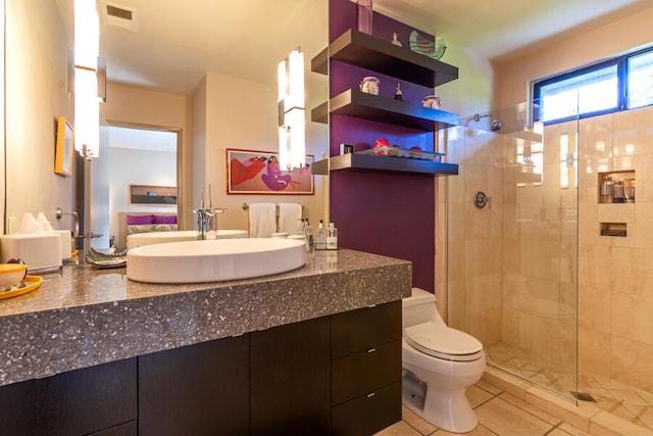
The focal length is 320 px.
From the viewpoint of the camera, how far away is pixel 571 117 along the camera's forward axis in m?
2.39

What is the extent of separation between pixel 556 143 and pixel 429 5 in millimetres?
1390

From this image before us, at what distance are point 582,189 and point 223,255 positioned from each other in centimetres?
261

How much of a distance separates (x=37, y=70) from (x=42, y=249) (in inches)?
27.1

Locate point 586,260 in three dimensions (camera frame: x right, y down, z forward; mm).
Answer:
(1912, 315, 2365)

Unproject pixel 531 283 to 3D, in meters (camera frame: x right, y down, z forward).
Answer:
(1.64, 0.52, 2.57)

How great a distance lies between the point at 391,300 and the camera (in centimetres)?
132

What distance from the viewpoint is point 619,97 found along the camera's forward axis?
89.0 inches

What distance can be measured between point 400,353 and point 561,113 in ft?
7.45

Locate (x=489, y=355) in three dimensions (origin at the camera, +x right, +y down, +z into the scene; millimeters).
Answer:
(1255, 1063, 2479)

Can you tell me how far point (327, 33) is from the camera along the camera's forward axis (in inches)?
75.0

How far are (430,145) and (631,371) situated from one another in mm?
2013

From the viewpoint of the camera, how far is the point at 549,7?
6.84ft

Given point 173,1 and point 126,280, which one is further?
point 173,1

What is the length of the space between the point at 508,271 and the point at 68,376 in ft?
9.52

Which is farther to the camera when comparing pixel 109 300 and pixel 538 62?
pixel 538 62

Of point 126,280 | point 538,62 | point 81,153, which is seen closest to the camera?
point 126,280

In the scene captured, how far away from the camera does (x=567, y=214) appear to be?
2.30m

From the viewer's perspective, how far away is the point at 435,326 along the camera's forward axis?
201 cm

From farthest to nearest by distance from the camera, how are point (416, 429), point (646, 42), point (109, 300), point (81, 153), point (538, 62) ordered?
1. point (538, 62)
2. point (646, 42)
3. point (416, 429)
4. point (81, 153)
5. point (109, 300)

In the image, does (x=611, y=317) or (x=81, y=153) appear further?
(x=611, y=317)

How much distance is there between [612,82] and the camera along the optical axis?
231cm

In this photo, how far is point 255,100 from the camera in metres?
1.70
